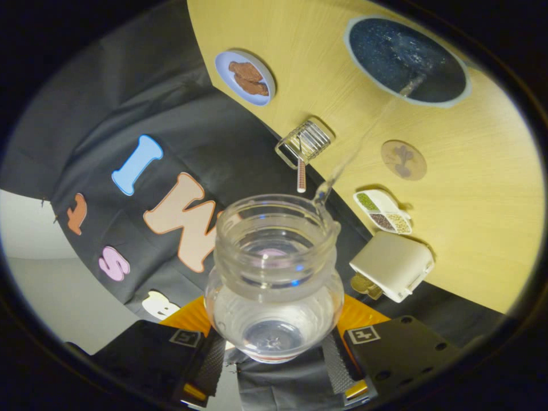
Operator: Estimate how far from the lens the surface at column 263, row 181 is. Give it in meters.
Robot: Roughly 0.696 m from the viewpoint.
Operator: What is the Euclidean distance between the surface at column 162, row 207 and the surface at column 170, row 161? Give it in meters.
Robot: They're about 0.221 m apart.
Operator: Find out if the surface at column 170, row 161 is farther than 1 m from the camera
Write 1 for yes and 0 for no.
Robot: 0
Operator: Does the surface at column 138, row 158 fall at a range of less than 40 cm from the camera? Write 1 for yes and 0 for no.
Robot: 0
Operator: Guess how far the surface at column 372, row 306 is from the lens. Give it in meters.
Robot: It's roughly 0.642 m from the lens.
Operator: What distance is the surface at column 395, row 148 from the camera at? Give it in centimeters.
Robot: About 22.9 cm.
